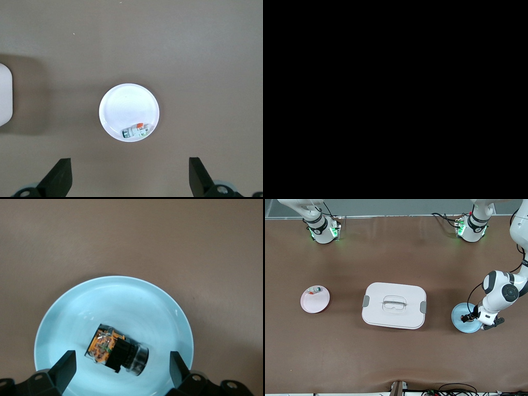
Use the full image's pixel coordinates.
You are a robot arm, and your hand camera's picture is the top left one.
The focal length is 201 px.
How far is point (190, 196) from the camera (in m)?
0.67
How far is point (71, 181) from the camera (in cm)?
16.1
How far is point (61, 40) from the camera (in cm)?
60.5
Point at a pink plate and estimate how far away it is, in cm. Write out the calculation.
Pixel: (127, 101)
Edges: (99, 113), (159, 113)
Apparent size = 159 − 99 = 60 px
Physical size ≈ 18.6 cm
Depth = focal length × physical size ÷ apparent size = 201 × 18.6 ÷ 60 = 62.3 cm
